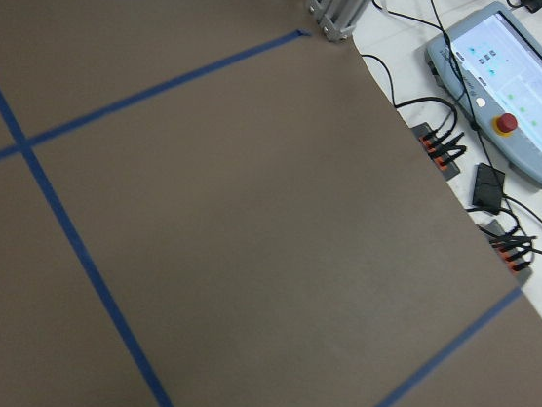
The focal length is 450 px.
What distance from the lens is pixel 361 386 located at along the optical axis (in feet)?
1.482

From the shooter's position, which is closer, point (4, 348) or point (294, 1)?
point (4, 348)

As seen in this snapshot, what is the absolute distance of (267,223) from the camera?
477mm

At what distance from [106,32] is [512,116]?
23.09 inches

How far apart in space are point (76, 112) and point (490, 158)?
23.56 inches

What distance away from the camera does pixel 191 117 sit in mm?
491

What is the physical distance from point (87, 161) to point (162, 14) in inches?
7.92

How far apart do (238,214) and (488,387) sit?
1.069 ft

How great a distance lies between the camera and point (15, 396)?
376 millimetres

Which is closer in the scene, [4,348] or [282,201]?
[4,348]

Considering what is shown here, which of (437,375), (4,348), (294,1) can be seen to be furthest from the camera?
(294,1)

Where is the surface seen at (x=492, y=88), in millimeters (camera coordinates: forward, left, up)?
(725, -360, 187)

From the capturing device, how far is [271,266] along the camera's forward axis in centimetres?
46.5

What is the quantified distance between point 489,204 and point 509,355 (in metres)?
0.241

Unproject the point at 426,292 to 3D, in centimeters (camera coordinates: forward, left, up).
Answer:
(50.1, -17.2, -9.8)

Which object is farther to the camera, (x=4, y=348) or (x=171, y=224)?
(x=171, y=224)

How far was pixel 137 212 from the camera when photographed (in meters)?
0.446

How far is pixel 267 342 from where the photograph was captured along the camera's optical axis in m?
0.442

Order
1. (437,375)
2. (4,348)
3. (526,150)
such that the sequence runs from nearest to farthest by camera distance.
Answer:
(4,348) → (437,375) → (526,150)

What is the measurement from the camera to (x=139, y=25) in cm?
50.9

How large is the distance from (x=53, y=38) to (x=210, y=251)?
283 mm

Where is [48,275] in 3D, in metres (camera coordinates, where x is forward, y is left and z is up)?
(0.409, 0.201, -0.065)

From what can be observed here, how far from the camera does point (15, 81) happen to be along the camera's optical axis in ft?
1.486
